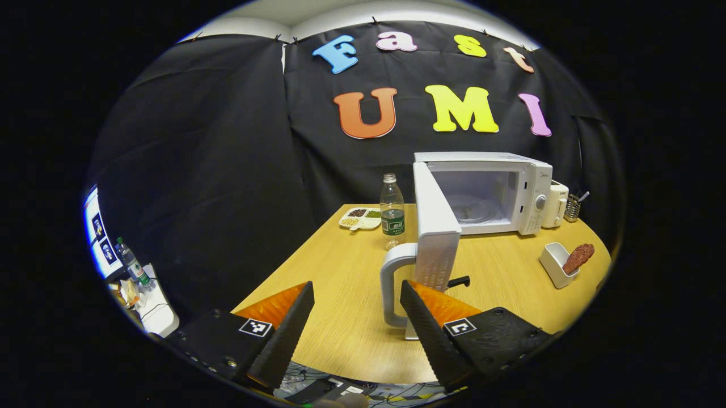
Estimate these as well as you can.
Question: Which has the larger depth value, the point at 501,266 or the point at 360,88?
[1] the point at 360,88 [2] the point at 501,266
Answer: 1

Question: what depth is the point at 216,213 at
[1] 23 in [2] 36 in
Answer: 1

Question: Work out how far the point at 474,272 is from the point at 349,161.
[1] 58 in [2] 41 in [3] 29 in [4] 20 in
Answer: 3

